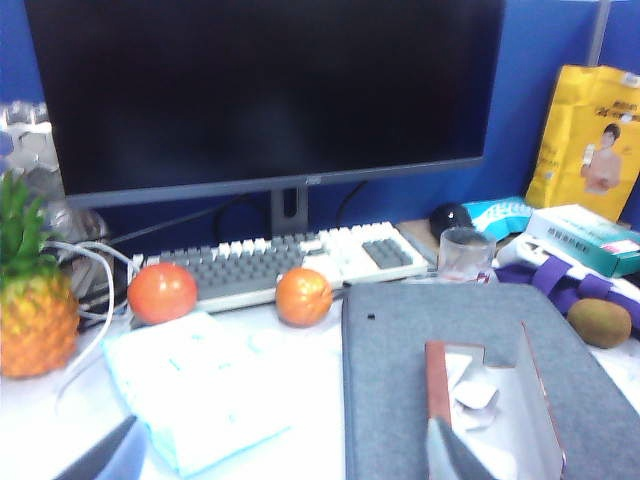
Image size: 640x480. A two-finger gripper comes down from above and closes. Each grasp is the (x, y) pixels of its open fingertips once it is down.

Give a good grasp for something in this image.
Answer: [[273, 281], [334, 296]]

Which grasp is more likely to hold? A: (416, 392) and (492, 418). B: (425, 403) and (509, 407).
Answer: A

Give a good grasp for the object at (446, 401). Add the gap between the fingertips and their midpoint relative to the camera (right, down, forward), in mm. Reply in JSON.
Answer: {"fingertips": [[410, 355], [480, 375]], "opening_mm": 72, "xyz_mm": [121, 129, 473]}

